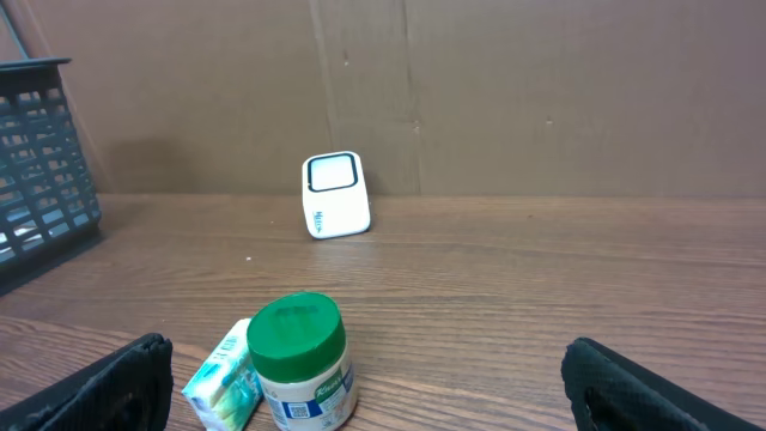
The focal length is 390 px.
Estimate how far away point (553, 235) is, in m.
0.487
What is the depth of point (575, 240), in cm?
46.9
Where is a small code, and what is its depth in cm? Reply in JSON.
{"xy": [299, 408], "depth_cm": 25.7}
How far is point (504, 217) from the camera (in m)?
0.547
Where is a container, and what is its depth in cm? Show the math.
Pixel: (296, 331)
Opposite edges: (258, 375), (349, 353)
Size in pixels = √((349 − 258)² + (375 − 353)²) = 94 px
Physical size ≈ 6.1 cm
Depth = focal length × physical size ÷ size in pixels = 390 × 6.1 ÷ 94 = 25.3 cm
